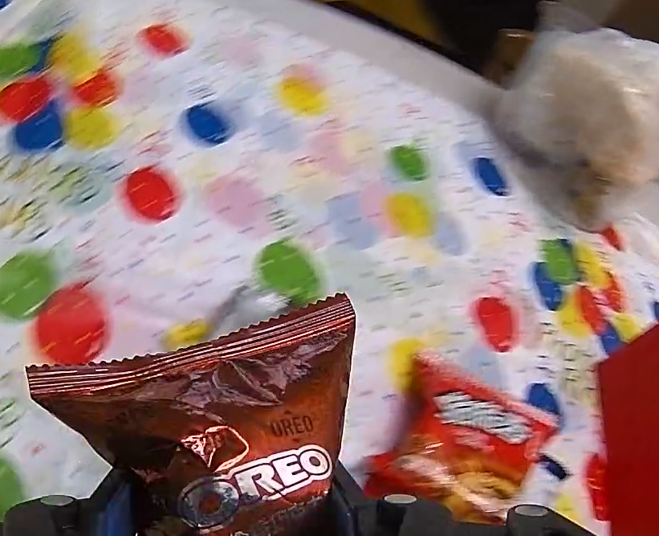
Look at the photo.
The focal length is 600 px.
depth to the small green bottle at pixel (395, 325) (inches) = Can't see any small green bottle.
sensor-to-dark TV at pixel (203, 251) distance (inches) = No dark TV visible.
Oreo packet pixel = (225, 475)
